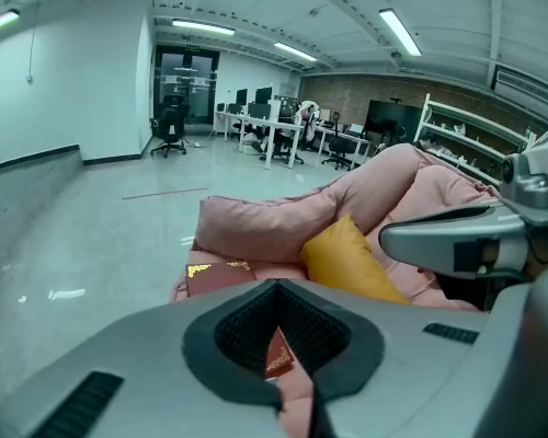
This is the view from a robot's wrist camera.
Find a book. Give the pixel, then the depth in meters.
(213, 278), 0.4 m
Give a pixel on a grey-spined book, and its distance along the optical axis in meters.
not in this picture
